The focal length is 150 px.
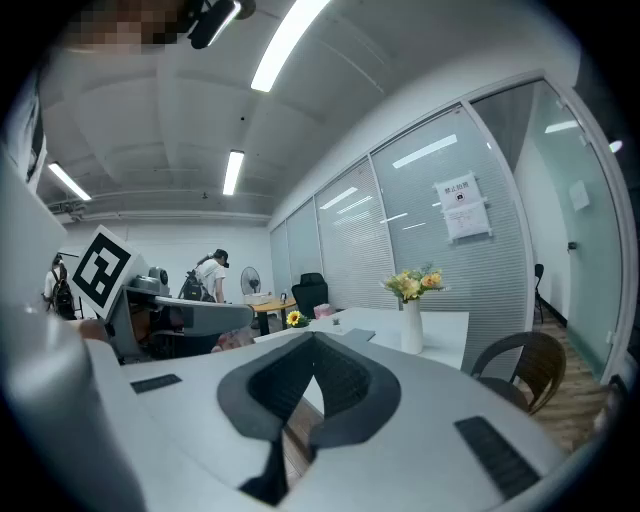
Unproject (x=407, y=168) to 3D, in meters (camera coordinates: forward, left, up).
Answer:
(1.203, -0.865, 0.867)

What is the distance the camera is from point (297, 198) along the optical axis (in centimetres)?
281.3

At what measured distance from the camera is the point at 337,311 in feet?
6.62

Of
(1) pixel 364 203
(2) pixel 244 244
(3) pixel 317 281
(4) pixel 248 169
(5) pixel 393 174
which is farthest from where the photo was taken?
(2) pixel 244 244

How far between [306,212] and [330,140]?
4.118 ft

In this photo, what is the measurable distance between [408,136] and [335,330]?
6.140 feet

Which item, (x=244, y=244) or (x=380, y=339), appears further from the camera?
(x=244, y=244)

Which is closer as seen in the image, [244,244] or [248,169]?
[248,169]

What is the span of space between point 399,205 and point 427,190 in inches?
11.62

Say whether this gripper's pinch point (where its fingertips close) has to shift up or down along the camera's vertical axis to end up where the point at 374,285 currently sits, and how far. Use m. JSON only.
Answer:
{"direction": "down", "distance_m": 0.243}

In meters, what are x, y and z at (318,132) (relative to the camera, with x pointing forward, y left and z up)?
(2.229, -0.014, 2.242)

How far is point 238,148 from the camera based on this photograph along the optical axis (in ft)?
7.32

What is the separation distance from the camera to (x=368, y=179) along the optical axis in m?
1.57

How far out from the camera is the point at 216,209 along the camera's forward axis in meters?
3.09

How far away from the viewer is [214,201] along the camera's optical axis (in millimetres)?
3096

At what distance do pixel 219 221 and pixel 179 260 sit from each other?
1.35 meters

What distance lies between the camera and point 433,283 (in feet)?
1.47

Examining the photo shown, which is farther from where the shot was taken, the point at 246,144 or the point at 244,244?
the point at 244,244

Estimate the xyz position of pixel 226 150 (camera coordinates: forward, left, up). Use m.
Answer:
(2.177, 1.678, 1.987)

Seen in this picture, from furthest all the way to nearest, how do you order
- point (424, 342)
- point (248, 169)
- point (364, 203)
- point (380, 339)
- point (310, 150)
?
point (248, 169)
point (310, 150)
point (364, 203)
point (380, 339)
point (424, 342)

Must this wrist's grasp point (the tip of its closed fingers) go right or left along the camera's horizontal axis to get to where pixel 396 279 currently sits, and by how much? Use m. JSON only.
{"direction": "right", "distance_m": 0.319}

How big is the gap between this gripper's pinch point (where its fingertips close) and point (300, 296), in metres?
1.85

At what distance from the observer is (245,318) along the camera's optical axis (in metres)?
0.13

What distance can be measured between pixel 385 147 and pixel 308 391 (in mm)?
2049

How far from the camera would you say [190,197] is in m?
2.74

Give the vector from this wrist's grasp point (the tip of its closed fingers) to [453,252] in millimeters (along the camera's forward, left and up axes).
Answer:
(857, -1089, 99)

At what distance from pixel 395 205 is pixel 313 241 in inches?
54.80
